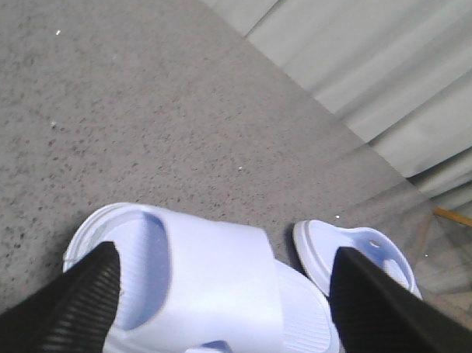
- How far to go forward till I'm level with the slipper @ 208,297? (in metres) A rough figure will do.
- approx. 0.07 metres
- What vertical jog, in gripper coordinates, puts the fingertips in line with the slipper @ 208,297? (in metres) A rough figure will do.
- down 0.07 metres
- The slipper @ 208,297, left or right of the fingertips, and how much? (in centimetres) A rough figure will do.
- left 1 centimetre
